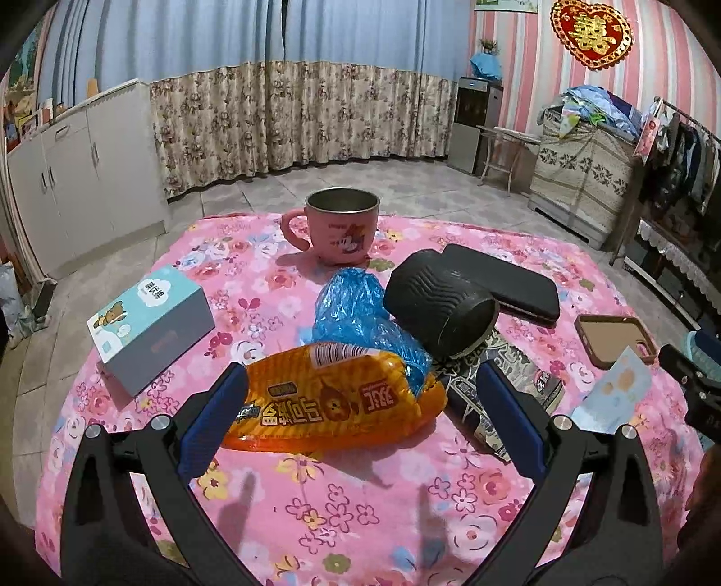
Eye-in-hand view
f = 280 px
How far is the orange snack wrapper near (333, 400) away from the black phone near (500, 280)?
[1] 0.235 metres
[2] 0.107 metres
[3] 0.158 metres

1

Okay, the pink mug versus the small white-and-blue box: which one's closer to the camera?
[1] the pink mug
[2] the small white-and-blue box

2

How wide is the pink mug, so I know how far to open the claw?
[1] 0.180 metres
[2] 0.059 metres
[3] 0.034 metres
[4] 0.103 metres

4

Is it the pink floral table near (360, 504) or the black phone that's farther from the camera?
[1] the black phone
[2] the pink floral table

1

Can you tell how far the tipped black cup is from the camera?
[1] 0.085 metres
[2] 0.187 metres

2

